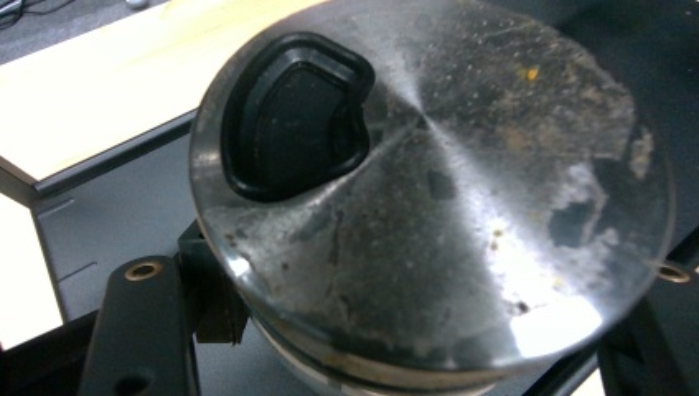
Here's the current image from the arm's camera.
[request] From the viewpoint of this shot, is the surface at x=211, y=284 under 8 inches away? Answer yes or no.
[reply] Yes.
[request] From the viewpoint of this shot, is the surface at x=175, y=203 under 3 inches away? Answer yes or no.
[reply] No.
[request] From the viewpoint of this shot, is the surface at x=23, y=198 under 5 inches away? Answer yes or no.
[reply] No.
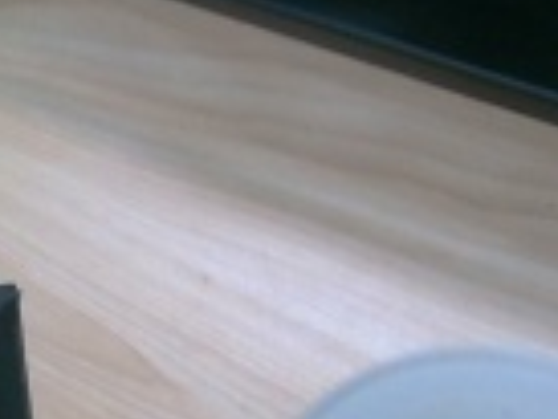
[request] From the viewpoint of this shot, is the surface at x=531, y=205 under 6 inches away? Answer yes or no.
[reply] No.
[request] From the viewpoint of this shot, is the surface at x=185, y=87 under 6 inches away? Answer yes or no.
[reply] No.
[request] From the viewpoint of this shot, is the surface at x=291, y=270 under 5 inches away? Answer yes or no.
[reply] No.
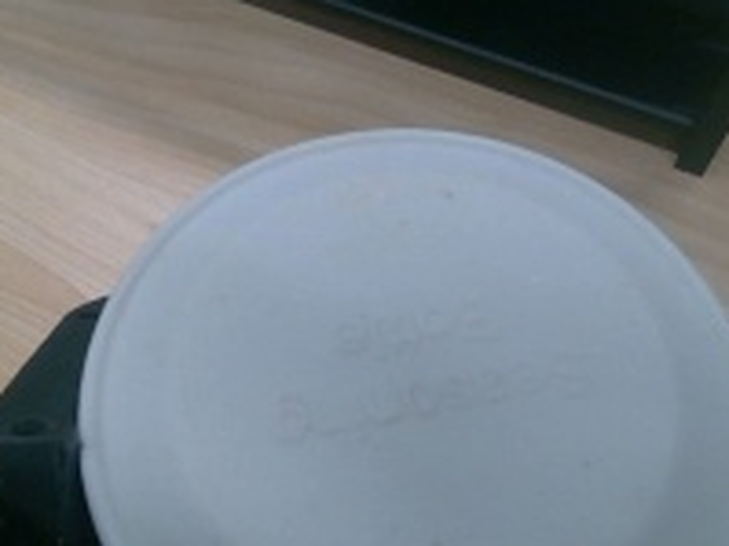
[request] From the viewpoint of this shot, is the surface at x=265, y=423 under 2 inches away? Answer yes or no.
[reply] No.
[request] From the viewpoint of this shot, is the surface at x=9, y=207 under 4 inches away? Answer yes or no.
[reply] No.
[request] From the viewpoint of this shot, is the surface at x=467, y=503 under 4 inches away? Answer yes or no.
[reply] Yes.
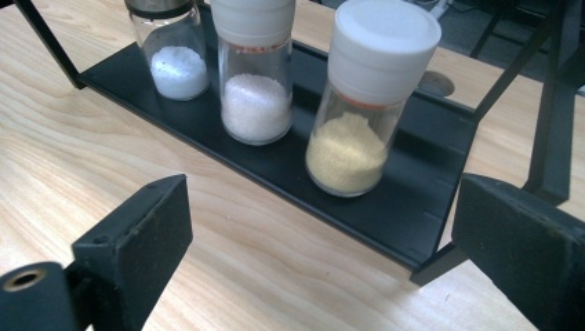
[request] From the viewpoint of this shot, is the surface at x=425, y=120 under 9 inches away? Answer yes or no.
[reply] No.
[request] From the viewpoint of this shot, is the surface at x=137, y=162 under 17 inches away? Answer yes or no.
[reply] Yes.
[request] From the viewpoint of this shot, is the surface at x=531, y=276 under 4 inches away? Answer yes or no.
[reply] Yes.
